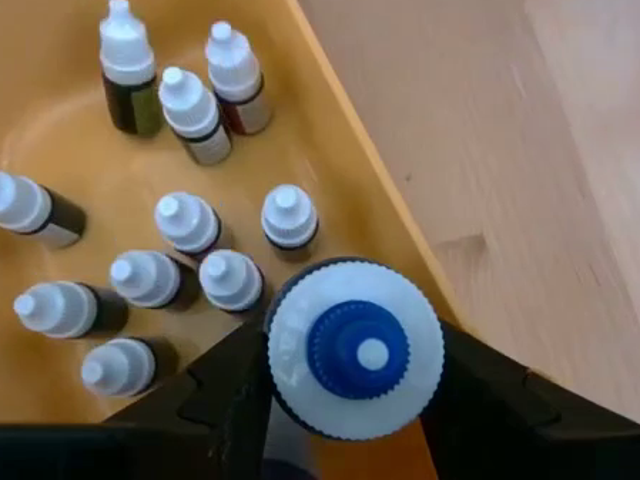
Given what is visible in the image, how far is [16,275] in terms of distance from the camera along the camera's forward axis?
16.1 centimetres

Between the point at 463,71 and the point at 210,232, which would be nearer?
the point at 210,232

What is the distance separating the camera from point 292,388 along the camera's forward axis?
0.237 ft

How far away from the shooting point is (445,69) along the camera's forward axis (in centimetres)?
19.6

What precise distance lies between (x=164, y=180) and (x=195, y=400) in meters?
0.133

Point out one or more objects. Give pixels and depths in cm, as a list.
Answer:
- white cap (314, 396): 7.2 cm
- food coloring bottles (186, 221): 13.3 cm

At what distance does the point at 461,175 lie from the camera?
0.186 metres

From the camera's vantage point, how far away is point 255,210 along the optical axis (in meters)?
0.176

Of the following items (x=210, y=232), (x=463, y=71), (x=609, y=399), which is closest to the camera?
(x=210, y=232)

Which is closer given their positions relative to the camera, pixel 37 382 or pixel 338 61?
pixel 37 382

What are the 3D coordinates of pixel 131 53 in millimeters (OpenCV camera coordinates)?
(-62, -61, 150)

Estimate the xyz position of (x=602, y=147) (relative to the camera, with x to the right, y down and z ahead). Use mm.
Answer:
(113, -37, 189)

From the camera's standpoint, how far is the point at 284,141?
0.181m

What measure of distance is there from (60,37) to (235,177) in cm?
8.2

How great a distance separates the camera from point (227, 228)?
0.174 metres

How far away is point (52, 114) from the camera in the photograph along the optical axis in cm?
18.3

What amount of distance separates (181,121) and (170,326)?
7.3 cm

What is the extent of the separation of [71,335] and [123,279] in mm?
28
